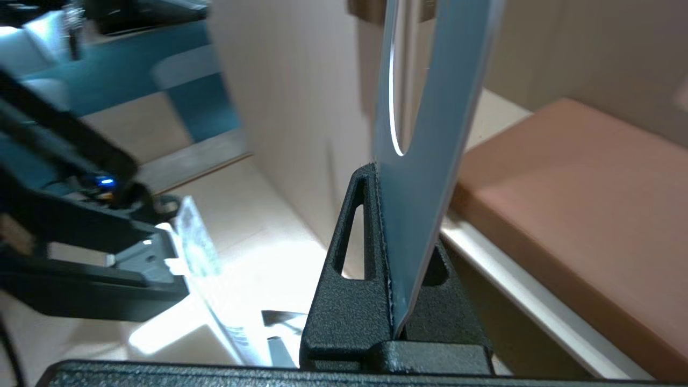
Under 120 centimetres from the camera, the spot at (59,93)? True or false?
False
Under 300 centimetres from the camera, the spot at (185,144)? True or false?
True
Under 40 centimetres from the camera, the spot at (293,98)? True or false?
False
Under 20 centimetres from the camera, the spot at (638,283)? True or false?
False
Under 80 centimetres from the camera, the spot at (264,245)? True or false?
False
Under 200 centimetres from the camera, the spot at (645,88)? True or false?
True
